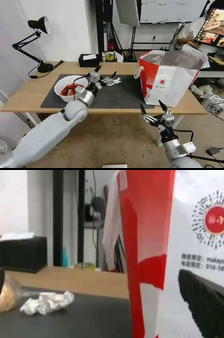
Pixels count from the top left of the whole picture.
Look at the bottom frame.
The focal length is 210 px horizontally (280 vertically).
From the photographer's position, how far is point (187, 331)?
0.244 meters

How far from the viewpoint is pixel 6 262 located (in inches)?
31.96

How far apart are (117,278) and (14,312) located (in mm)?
388

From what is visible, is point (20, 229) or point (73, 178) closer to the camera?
point (20, 229)

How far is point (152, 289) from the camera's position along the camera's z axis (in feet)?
0.846

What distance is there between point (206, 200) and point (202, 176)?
0.061 ft

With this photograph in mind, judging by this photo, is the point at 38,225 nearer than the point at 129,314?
No

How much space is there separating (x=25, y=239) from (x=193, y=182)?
70.4cm

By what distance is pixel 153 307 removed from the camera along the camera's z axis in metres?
0.257

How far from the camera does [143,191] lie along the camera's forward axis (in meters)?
0.267

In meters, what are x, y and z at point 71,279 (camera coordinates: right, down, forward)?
(-0.143, 0.067, 0.718)

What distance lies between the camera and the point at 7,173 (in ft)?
2.966

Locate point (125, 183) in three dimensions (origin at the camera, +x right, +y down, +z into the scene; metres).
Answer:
(0.016, -0.072, 0.299)

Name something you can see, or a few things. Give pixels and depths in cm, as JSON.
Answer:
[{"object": "upright takeout bag", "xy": [212, 249], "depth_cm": 23.2}]

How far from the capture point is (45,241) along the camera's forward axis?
87.4 centimetres

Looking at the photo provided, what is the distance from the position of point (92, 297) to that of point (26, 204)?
1.765 ft

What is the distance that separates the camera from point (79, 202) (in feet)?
5.210

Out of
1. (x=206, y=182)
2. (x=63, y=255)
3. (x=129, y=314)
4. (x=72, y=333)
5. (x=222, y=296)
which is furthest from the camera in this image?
(x=63, y=255)
